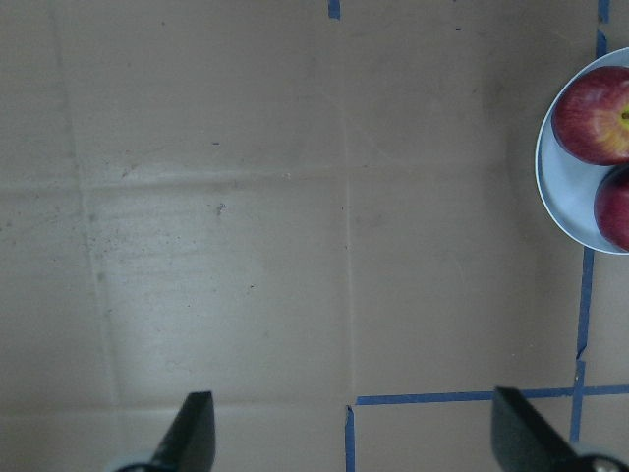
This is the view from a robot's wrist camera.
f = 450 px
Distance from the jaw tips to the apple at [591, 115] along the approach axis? 19.7 cm from the fingertips.
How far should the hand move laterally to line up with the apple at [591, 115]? It comes to 19.7 cm to the right.
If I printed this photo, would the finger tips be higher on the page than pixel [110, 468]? Yes.
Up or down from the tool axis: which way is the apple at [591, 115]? It's up.
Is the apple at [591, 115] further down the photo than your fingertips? No.
